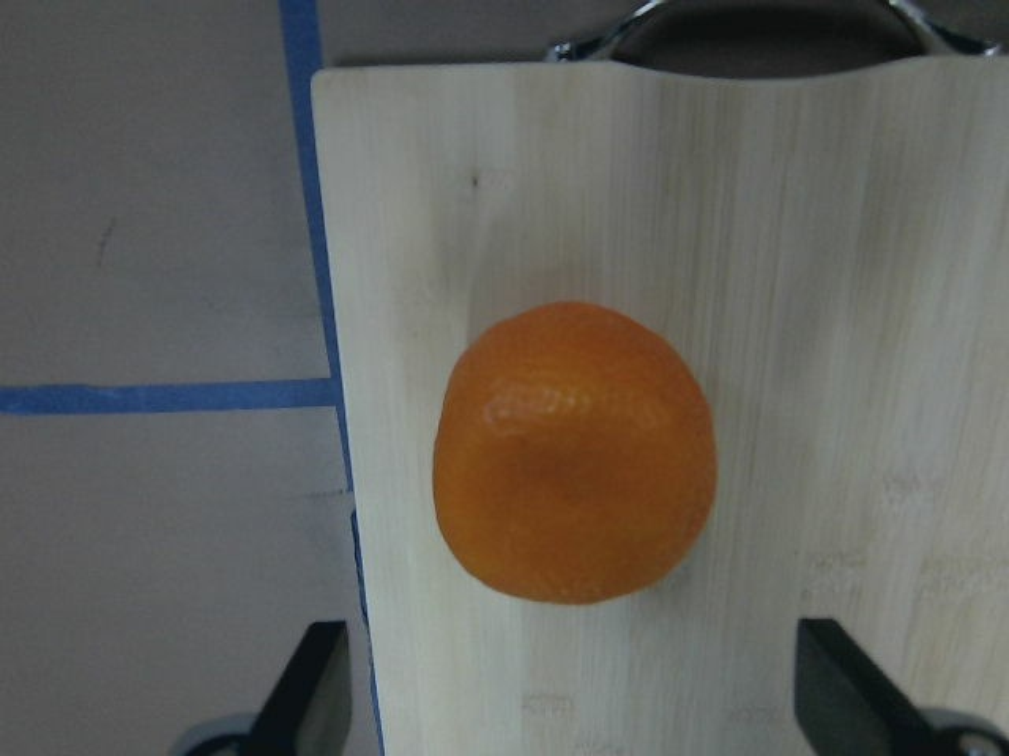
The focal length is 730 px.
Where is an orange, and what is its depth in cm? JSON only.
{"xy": [576, 440], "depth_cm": 14.8}
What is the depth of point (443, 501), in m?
0.16
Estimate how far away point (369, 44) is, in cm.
17.8
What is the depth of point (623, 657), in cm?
24.4
